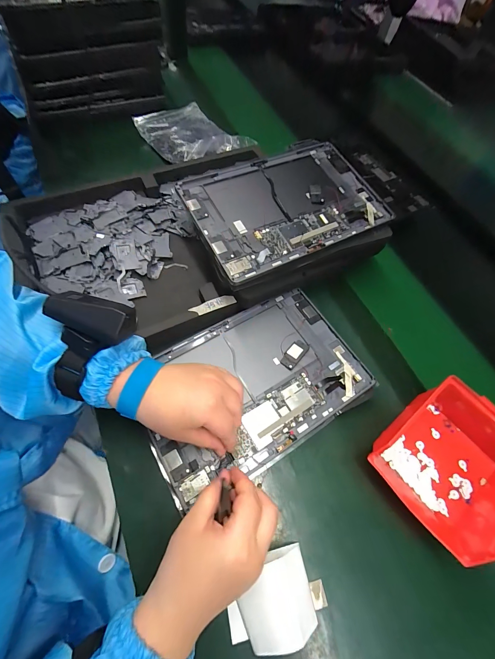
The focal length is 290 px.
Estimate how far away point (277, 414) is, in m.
0.33
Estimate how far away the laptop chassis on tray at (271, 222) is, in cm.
38.5
